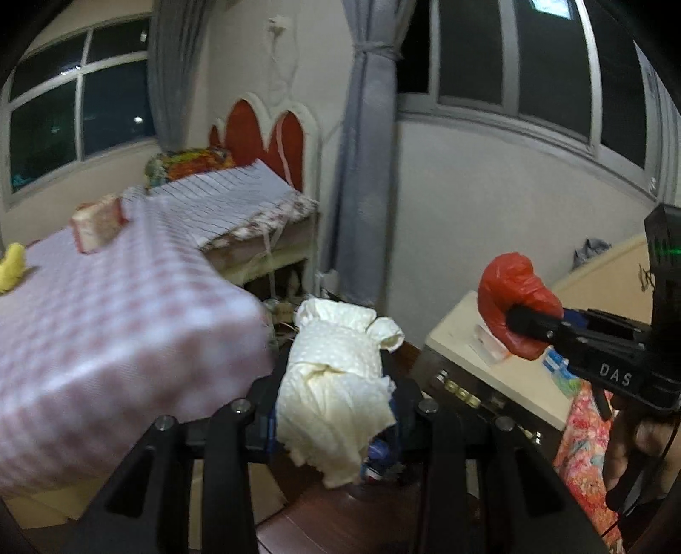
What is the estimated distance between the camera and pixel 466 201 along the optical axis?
684 millimetres

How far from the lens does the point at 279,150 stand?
1.116 m

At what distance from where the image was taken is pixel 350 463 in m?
0.077

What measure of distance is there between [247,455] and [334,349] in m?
0.054

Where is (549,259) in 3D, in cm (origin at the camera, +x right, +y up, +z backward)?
(61.5, 9.0, -54.3)

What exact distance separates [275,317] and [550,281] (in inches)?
43.82

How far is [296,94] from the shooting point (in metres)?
0.965

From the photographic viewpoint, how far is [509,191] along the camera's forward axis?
572 millimetres

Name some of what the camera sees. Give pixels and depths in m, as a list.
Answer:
- crumpled cream paper towel (336, 384): 0.090 m

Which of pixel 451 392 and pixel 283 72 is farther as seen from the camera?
pixel 283 72

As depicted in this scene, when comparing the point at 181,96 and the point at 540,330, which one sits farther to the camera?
the point at 181,96

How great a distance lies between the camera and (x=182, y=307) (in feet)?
0.489

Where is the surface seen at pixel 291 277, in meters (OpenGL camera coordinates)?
(-0.202, 0.071, -1.272)

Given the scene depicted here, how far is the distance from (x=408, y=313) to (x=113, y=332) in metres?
0.996

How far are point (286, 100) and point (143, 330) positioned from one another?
1320mm

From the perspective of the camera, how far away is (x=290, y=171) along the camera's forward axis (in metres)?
1.111

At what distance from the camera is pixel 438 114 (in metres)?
0.632
